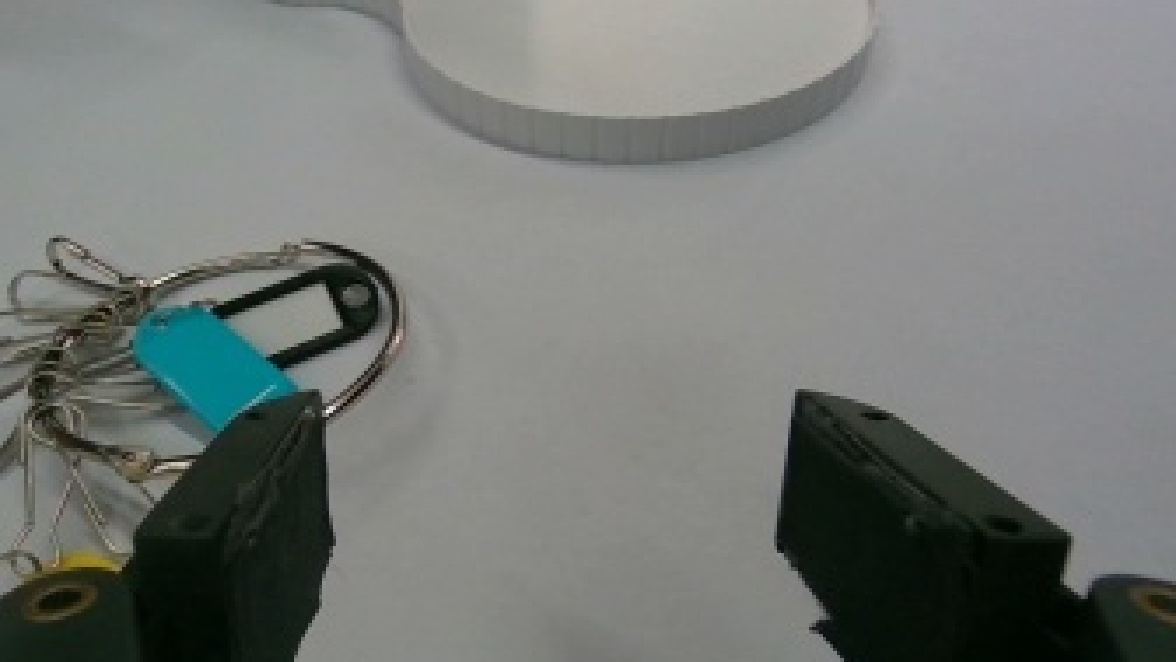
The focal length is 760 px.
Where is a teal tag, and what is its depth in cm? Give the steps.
Location: (194, 355)
Edge pixels: (180, 401), (237, 335)
Span in the image = sqrt((237 - 180)^2 + (401 - 335)^2) = 87 px
Actual span ≈ 2.1 cm
Depth = focal length * actual span / span in the image = 760 * 2.1 / 87 = 18.3 cm
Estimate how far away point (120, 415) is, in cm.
18.9
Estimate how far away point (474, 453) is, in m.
0.175
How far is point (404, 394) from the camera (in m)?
0.187
